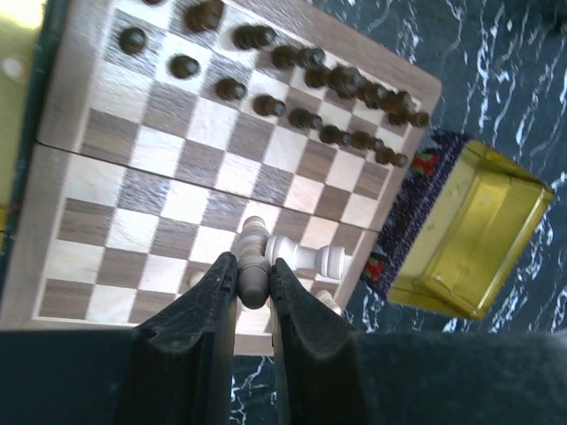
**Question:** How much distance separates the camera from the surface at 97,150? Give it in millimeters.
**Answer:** Estimated at 233 mm.

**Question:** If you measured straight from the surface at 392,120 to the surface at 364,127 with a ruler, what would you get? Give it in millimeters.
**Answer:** Straight line: 26 mm.

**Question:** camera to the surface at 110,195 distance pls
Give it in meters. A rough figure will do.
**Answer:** Depth: 0.25 m.

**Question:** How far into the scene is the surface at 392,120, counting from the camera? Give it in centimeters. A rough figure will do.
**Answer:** Around 33 cm.

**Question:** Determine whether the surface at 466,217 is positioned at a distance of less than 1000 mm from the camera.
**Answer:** yes

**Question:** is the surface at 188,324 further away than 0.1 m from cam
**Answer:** no

